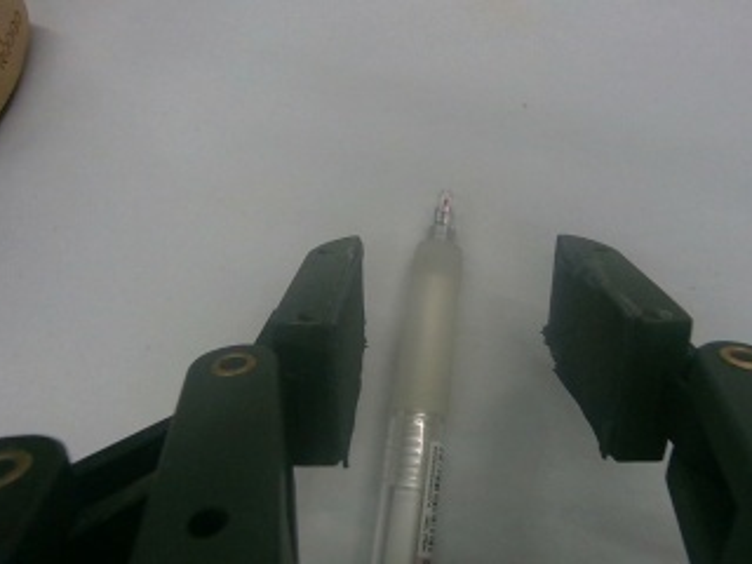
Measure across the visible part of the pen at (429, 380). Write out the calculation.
Real size ≈ 1.2 cm
Edge pixels: (392, 376), (450, 383)
Size in pixels = √((450 - 392)² + (383 - 376)²) = 58 px
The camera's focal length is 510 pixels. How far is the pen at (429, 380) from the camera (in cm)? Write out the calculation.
Distance from the camera = focal length · real size / size in pixels = 510 · 1.2 / 58 = 10.6 cm
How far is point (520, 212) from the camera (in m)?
0.131
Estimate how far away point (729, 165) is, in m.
0.138
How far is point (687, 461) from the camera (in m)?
0.069
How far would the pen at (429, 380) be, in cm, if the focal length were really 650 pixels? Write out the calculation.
Distance from the camera = focal length · real size / size in pixels = 650 · 1.2 / 58 = 13.4 cm
